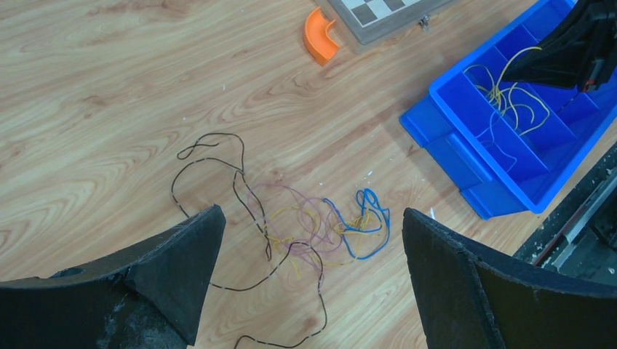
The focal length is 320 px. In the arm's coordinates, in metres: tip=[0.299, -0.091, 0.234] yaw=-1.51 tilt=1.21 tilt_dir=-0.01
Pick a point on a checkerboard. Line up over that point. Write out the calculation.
Checkerboard: pixel (369, 14)
Going straight down, the gripper lands at: (271, 252)
Gap right in the image ≈ 0.121 m
Gap up in the image ≈ 0.342 m
Image right, in the arm's axes = (cos(yaw), sin(yaw)) = (cos(-1.51), sin(-1.51)) = (0.061, -0.998)
Image up, in the arm's axes = (-sin(yaw), cos(yaw)) = (0.998, 0.061)
Move = gap right × image right + gap up × image up = 0.121 × (0.061, -0.998) + 0.342 × (0.998, 0.061) = (0.349, -0.100) m
New position = tip + move = (0.299, -0.091) + (0.349, -0.100) = (0.648, -0.191) m
Length of the move = √(0.349² + (-0.100)²) = 0.363 m
Lined up before moving (within 0.02 m)? 0.363 ≥ 0.02, so no
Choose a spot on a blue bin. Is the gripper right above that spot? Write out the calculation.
Blue bin: pixel (487, 170)
Going straight down, the gripper lands at: (271, 252)
Gap right in the image ≈ 0.247 m
Gap up in the image ≈ 0.098 m
Image right, in the arm's axes = (cos(yaw), sin(yaw)) = (cos(-1.51), sin(-1.51)) = (0.061, -0.998)
Image up, in the arm's axes = (-sin(yaw), cos(yaw)) = (0.998, 0.061)
Move = gap right × image right + gap up × image up = 0.247 × (0.061, -0.998) + 0.098 × (0.998, 0.061) = (0.113, -0.241) m
New position = tip + move = (0.299, -0.091) + (0.113, -0.241) = (0.412, -0.332) m
Length of the move = √(0.113² + (-0.241)²) = 0.266 m
Lined up (within 0.02 m)? 0.266 ≥ 0.02, so no
